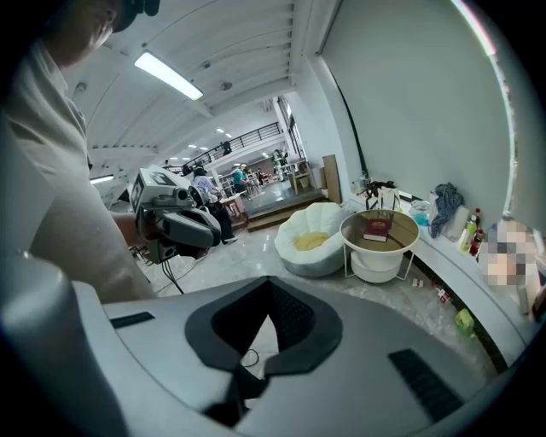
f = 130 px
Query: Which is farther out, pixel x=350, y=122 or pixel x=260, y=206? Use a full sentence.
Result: Of the two, pixel x=350, y=122 and pixel x=260, y=206, the farther is pixel x=260, y=206.
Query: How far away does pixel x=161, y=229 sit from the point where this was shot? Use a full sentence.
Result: Pixel x=161, y=229 lies at roughly 0.5 ft from the camera.
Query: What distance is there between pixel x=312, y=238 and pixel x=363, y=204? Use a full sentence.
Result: The segment joining pixel x=312, y=238 and pixel x=363, y=204 has a length of 2.9 ft.
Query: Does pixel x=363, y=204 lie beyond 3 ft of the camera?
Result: yep
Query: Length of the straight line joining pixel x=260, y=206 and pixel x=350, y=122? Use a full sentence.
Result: In the real scene, pixel x=260, y=206 and pixel x=350, y=122 are separated by 8.7 ft, point to point.
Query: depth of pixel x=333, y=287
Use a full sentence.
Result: Along the camera's viewing axis, pixel x=333, y=287 is 3.3 ft out.
